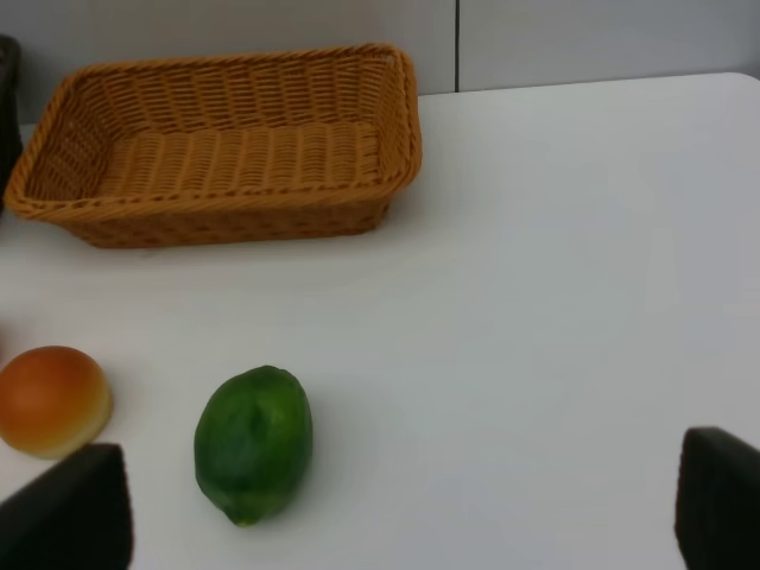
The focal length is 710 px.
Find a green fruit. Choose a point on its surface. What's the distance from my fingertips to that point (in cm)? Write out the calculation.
Where the fingertips would meet: pixel (406, 473), depth ≈ 12.0 cm
Green fruit: pixel (252, 441), depth ≈ 37.3 cm
Forward = object depth - fingertip depth = 37.3 - 12.0 = 25.3 cm
Right of the fingertips ≈ -7.0 cm
Down from the fingertips ≈ 4.8 cm
Straight-line distance = √(forward² + right² + down²) = √(25.3² + (-7.0)² + 4.8²) = 26.7 cm
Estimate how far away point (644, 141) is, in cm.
60.5
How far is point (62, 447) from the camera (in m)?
0.429
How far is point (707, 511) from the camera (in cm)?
10.8
